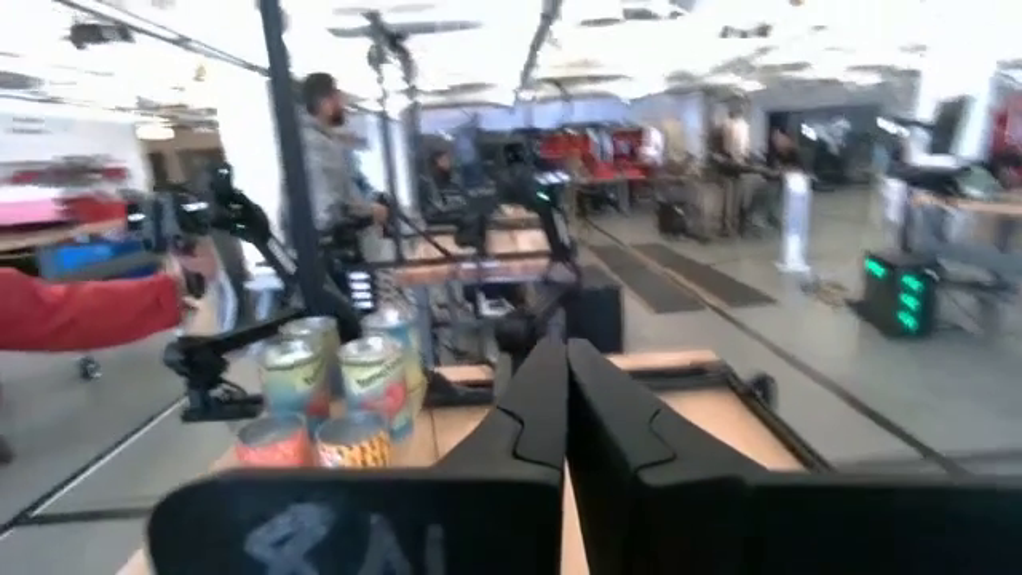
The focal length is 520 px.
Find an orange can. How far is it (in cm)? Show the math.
Pixel: (272, 446)
Opposite edges: (237, 440), (308, 440)
Size in pixels = 308 - 237 = 71 px
Real size: about 6.2 cm
Distance = focal length * real size / size in pixels = 520 * 6.2 / 71 = 45.4 cm
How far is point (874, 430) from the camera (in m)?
2.258
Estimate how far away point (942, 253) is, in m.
3.454
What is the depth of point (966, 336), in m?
3.240
